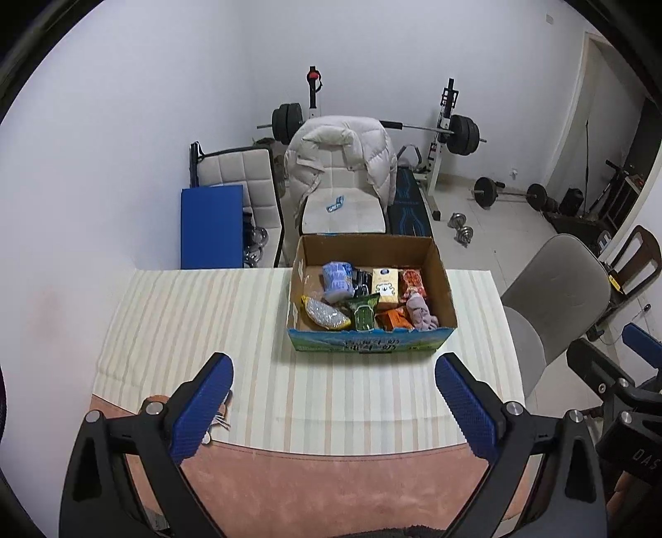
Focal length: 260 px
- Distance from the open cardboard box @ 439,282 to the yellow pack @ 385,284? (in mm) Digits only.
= 128
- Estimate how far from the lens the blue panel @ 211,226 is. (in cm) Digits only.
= 98.1
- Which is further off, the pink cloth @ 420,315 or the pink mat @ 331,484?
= pink cloth
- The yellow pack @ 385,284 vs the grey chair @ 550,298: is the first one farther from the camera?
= No
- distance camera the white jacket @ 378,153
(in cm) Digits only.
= 120.5
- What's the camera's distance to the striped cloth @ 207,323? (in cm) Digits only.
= 58.2
